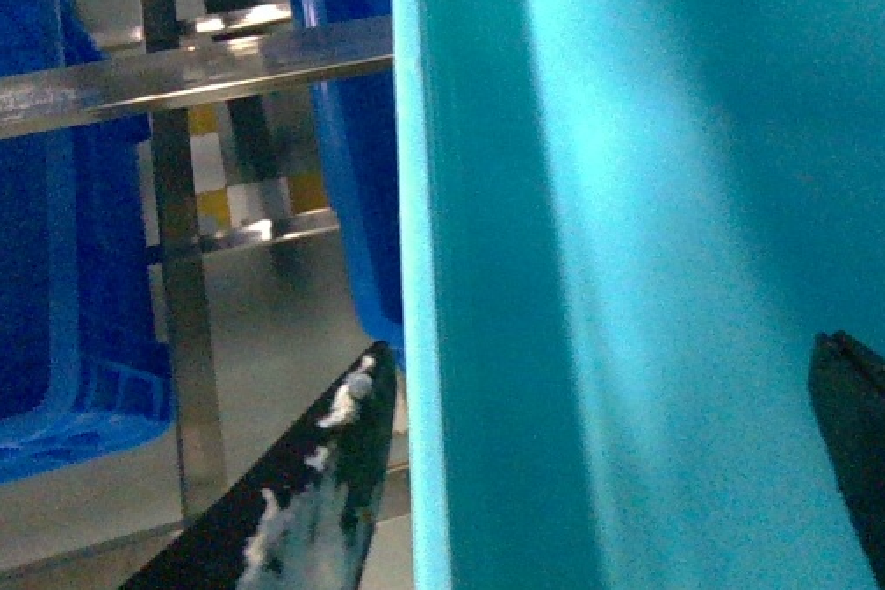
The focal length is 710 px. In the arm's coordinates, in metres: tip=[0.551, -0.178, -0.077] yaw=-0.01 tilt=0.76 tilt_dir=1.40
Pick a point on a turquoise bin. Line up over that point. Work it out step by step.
Turquoise bin: at (745, 30)
Spot straight below the gripper: (533, 360)
Error right in the picture ≈ 0.073 m
Error up in the picture ≈ 0.102 m
Picture right, in the arm's axes = (cos(yaw), sin(yaw)) = (cos(-0.01), sin(-0.01)) = (1.000, -0.010)
Picture up, in the arm's axes = (-sin(yaw), cos(yaw)) = (0.010, 1.000)
Move = error right * picture right + error up * picture up = 0.073 * (1.000, -0.010) + 0.102 * (0.010, 1.000) = (0.074, 0.101) m
Goal = tip + move = (0.551, -0.178) + (0.074, 0.101) = (0.625, -0.077) m
Length of the move = sqrt(0.074^2 + 0.101^2) = 0.125 m
Lined up before moving (within 0.02 m)? 0.125 >= 0.02, so no
